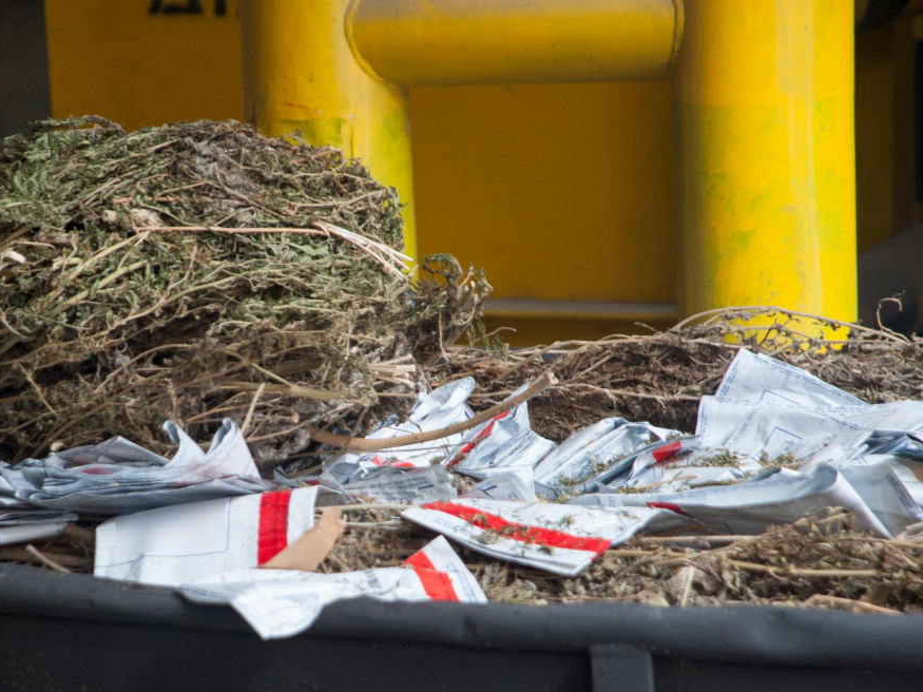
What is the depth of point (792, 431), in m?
6.86
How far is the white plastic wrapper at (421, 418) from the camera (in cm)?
694.4
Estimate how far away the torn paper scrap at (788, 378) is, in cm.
701.2
